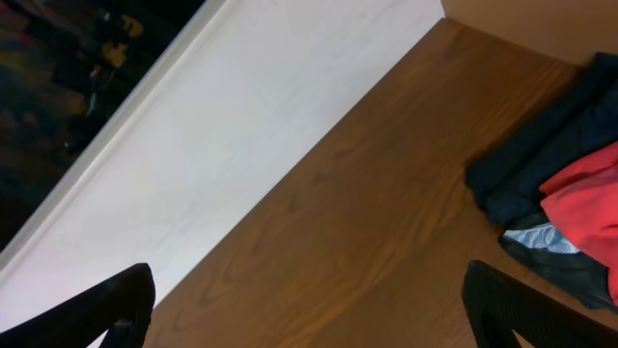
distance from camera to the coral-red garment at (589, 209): 334 mm
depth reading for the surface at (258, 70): 598 mm
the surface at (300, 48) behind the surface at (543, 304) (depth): 541 mm
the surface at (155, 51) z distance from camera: 2247 mm
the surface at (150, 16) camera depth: 2055 mm
